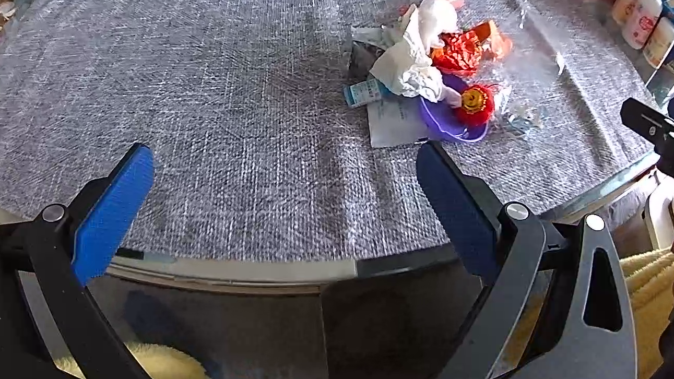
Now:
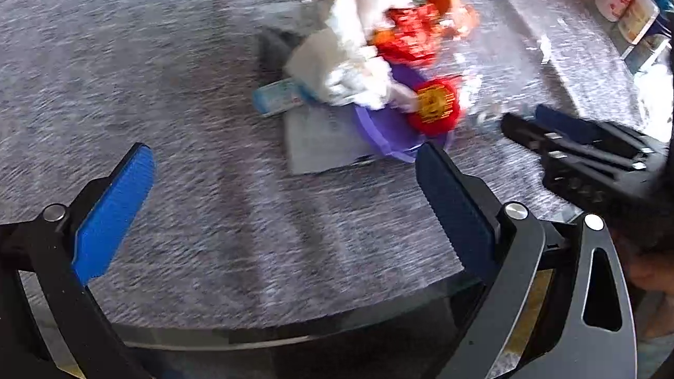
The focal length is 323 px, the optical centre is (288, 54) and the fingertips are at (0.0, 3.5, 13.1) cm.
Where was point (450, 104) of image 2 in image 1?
[485, 100]
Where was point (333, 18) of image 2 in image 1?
[406, 35]
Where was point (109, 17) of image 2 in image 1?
[219, 32]
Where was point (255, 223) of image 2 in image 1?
[344, 181]
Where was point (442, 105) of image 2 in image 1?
[479, 101]
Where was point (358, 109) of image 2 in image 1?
[423, 100]
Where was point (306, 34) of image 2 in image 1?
[385, 48]
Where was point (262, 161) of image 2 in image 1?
[350, 138]
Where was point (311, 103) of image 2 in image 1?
[387, 98]
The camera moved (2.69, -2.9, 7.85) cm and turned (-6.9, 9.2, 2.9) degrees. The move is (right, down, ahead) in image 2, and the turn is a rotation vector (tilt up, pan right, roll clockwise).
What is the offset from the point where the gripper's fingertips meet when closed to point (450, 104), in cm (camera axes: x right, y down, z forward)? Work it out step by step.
Same point in image 1: (485, 100)
Lens distortion: significant, but it mostly cancels in the depth
Corrected for the turn = (485, 100) rotated by (6.9, -9.2, -2.9) degrees = (419, 51)
Parallax in y = 51 − 104 = -53 px
Pixels from centre = 51 − 54 = -3 px
Depth = (focal length × move down − pixels from centre × move ahead) / parallax = (323 × (-2.9) − (-3) × 7.85) / (-53) = (-936.7 − (-23.55)) / (-53) = -913.15 / (-53) = 17.2 cm
Right of the camera ≈ 9.6 cm
Down from the camera ≈ 3.0 cm
Offset = (right, down, depth) − fingertips = (9.6, 3.0, 17.2) − (0.0, 3.5, 13.1) = (9.6, -0.5, 4.1) cm
Is that point where the fingertips would close? no
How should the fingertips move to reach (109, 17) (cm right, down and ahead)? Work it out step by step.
Same point in image 1: (219, 32)
Lens distortion: too large to triangulate
Depth ≈ 26.3 cm
Right of the camera ≈ -16.4 cm
Down from the camera ≈ -3.4 cm
Offset = (right, down, depth) − fingertips = (-16.4, -3.4, 26.3) − (0.0, 3.5, 13.1) = (-16.4, -6.9, 13.2) cm
Is that point where the fingertips would close? no
